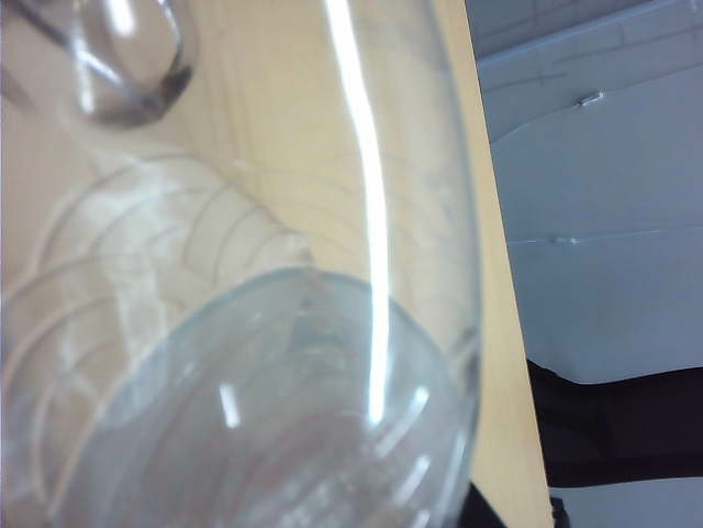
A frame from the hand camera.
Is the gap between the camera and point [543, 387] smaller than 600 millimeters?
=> nope
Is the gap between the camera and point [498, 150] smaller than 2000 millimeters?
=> yep
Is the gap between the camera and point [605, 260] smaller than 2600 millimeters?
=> yep
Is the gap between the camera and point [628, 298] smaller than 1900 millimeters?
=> yep
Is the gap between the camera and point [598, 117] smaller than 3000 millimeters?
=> yep
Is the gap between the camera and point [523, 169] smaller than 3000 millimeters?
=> yep
